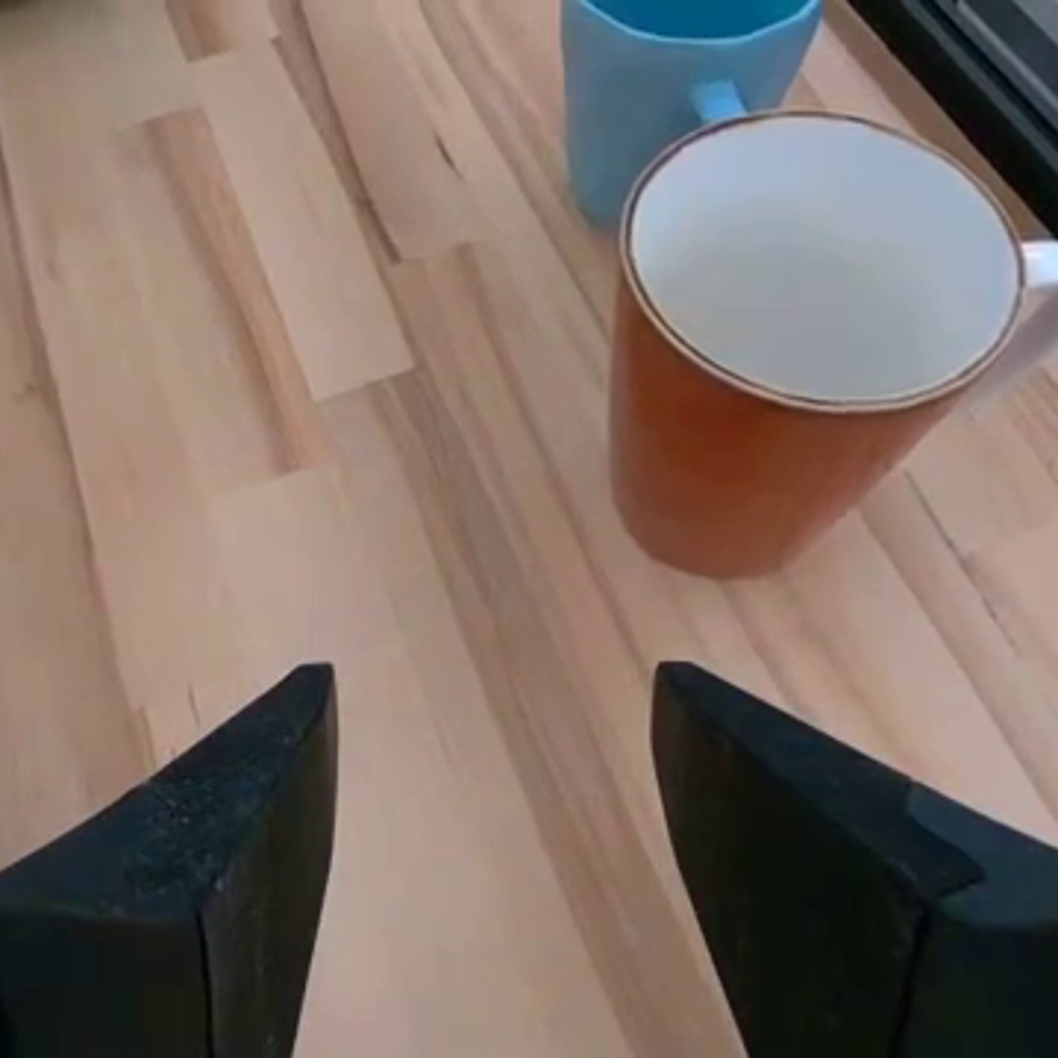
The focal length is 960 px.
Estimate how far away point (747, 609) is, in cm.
31.7
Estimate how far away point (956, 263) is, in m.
0.23
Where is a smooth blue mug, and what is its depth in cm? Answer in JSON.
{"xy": [680, 63], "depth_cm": 30.1}
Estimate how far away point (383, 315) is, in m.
0.38
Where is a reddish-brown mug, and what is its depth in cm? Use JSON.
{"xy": [830, 277], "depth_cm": 22.9}
